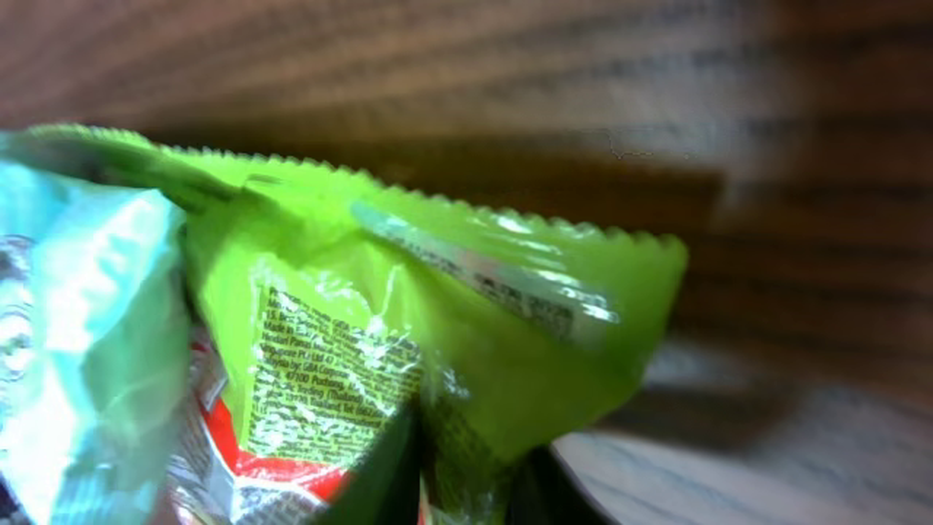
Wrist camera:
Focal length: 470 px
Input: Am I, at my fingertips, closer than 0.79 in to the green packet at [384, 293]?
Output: No.
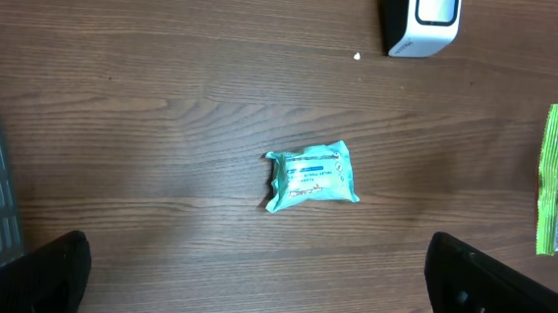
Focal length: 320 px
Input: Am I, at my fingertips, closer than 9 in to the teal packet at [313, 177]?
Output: No.
